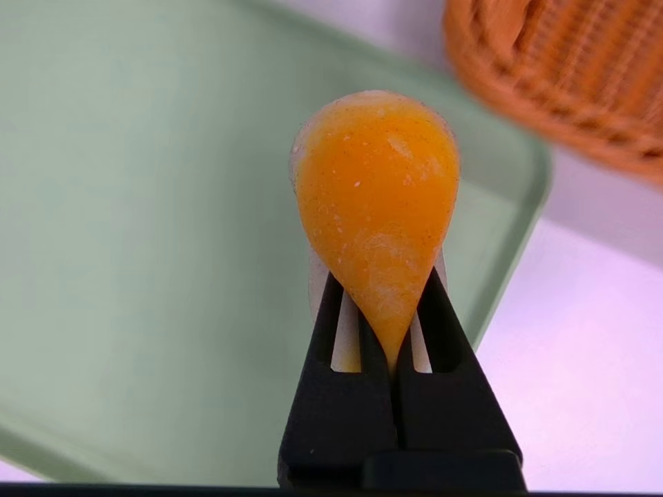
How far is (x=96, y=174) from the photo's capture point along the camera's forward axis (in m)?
0.237

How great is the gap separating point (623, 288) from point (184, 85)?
254 millimetres

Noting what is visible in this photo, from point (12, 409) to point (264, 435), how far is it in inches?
5.42

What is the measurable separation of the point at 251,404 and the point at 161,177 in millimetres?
129

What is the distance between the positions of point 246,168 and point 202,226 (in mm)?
38

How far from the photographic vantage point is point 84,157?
237mm

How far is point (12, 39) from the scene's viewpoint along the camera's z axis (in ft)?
0.777

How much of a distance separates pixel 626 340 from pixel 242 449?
210mm

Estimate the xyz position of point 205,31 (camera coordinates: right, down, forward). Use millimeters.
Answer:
(-66, -114, 234)

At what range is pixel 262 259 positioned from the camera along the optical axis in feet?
0.772

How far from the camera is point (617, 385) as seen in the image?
233 millimetres

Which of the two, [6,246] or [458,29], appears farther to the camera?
[6,246]

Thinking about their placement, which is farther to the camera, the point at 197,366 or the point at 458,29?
the point at 197,366

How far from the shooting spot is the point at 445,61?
0.743ft

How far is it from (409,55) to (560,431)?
21.1 cm

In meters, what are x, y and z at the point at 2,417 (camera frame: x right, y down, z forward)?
(-0.179, 0.092, 0.242)

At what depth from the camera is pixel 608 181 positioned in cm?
23.2

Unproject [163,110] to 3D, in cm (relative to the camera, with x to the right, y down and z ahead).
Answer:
(-8.8, -7.2, 23.6)

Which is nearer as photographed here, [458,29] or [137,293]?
[458,29]

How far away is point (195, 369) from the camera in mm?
238

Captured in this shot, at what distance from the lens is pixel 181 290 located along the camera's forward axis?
23.7cm
